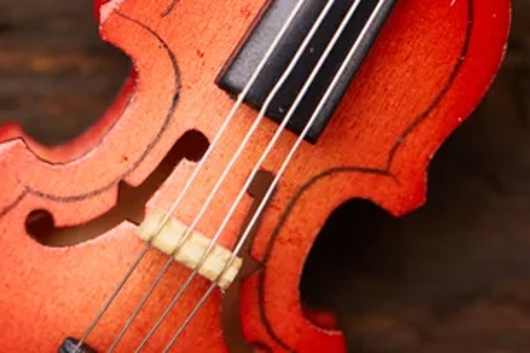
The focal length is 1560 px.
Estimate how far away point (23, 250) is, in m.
0.177
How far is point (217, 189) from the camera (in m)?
0.179
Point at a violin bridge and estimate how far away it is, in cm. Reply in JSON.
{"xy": [191, 250], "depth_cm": 17.7}
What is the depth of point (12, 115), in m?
0.204
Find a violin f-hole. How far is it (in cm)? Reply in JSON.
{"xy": [125, 199], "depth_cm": 18.0}
